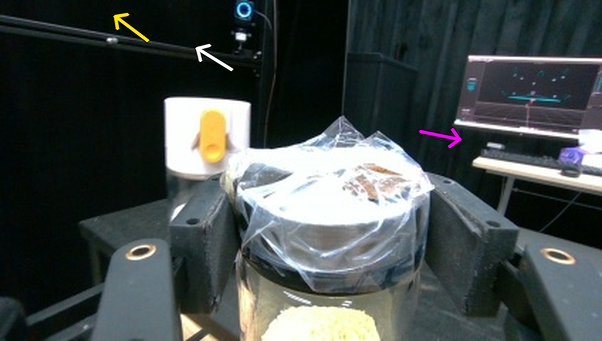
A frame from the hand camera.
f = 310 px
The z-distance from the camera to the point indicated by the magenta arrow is 183.6 centimetres.
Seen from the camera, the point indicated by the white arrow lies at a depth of 120.8 centimetres.
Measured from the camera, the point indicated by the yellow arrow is 95.7 centimetres away.
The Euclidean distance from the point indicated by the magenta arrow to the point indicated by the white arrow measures 152.2 centimetres.
